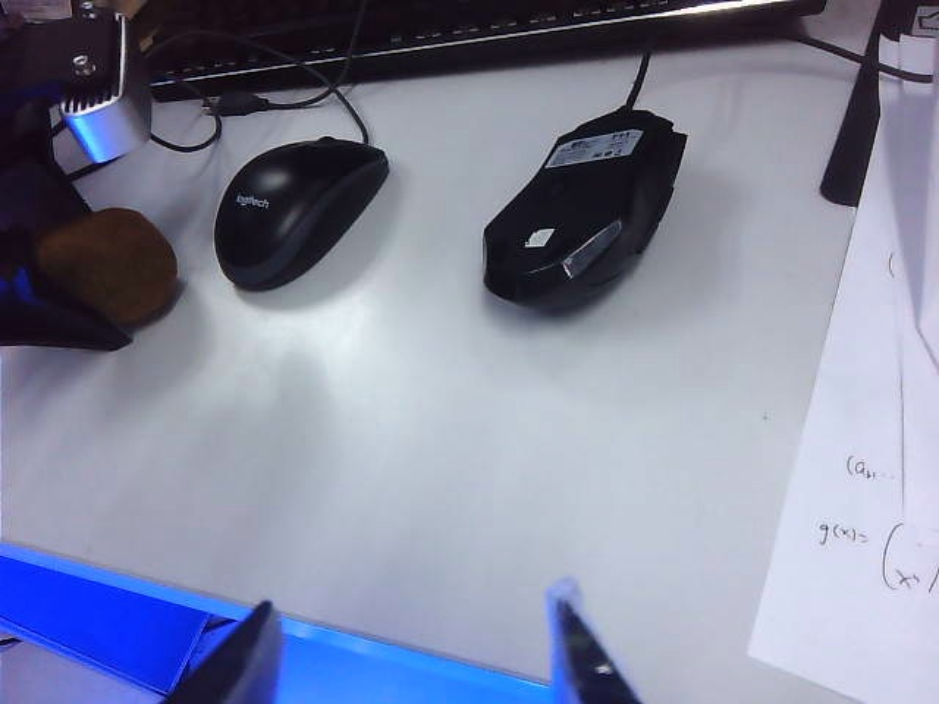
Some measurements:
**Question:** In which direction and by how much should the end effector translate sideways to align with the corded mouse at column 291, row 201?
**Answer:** left by 0.085 meters

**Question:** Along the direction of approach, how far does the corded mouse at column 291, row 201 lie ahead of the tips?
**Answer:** 0.245 meters

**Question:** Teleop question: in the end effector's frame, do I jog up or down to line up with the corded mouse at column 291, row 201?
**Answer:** down

